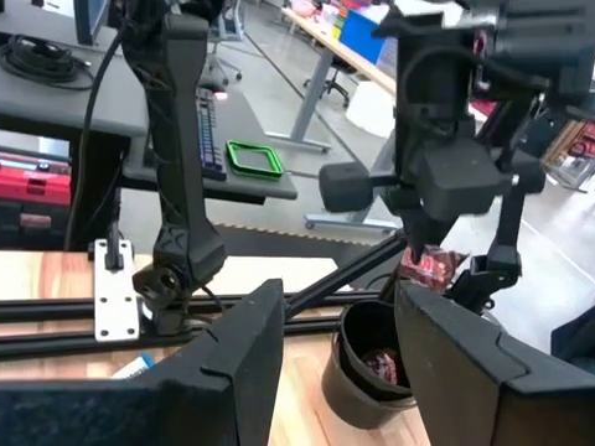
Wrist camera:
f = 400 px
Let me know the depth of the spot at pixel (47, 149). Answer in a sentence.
The camera is separated from the spot at pixel (47, 149) by 1.56 meters.
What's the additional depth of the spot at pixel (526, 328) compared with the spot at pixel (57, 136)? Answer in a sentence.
The spot at pixel (526, 328) sits deeper in the scene than the spot at pixel (57, 136), by 1.85 meters.
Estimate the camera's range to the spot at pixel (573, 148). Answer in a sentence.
Measured from the camera, the spot at pixel (573, 148) is 5.54 meters away.
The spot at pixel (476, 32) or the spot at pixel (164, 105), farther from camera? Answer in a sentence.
Between the spot at pixel (476, 32) and the spot at pixel (164, 105), the more distant from the lens is the spot at pixel (164, 105).
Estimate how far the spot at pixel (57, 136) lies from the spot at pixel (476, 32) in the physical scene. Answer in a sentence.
Between the spot at pixel (476, 32) and the spot at pixel (57, 136), the distance is 0.64 meters.
